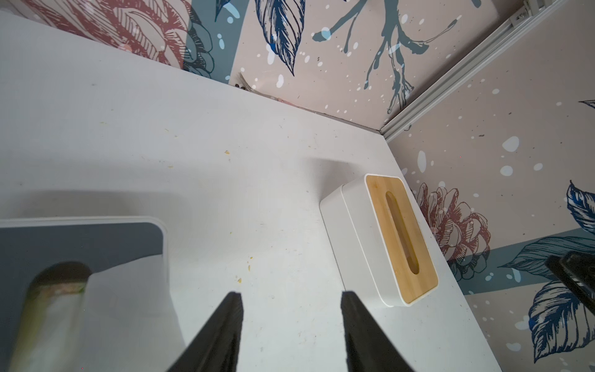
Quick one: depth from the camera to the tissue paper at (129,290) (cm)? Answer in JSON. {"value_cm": 14.8}
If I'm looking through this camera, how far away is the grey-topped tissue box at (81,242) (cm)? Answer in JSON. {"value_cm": 15.2}
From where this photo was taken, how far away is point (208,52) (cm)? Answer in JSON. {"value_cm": 39.6}
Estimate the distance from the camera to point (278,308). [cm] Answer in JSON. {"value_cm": 26.5}
